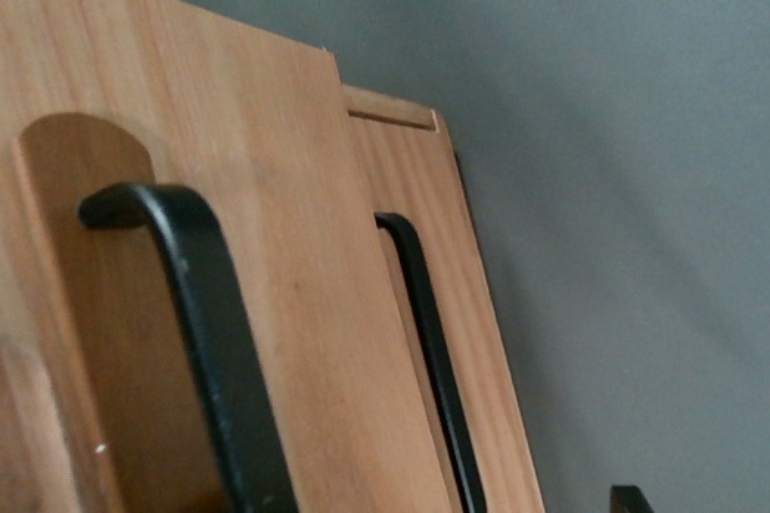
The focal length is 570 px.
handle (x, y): (216,347)
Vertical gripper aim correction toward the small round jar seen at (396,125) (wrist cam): No small round jar in this image.
